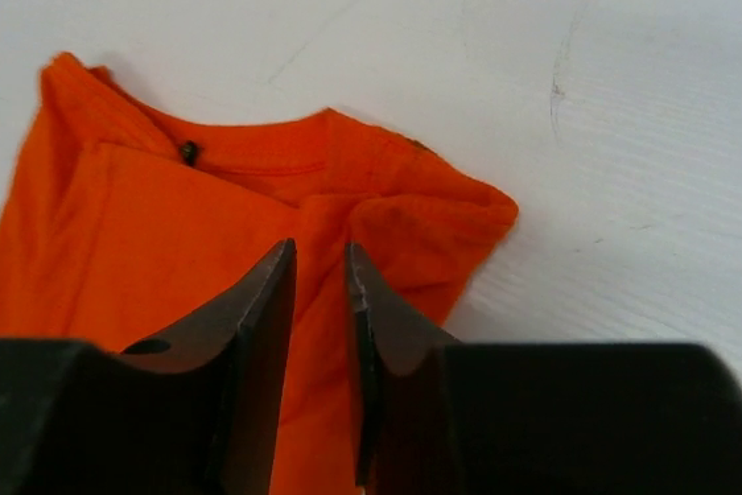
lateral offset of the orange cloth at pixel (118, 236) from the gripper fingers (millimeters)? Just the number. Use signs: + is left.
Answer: +88
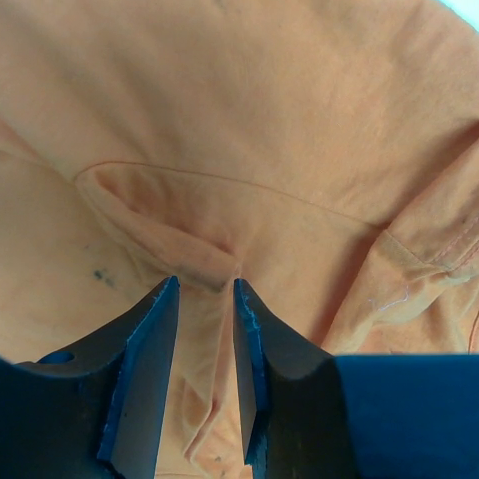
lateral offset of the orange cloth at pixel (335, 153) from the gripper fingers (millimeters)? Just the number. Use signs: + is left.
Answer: -54
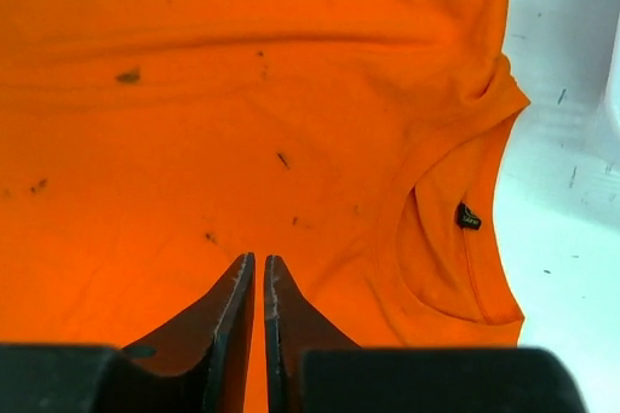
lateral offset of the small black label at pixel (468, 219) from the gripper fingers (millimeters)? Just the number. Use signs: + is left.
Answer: -136
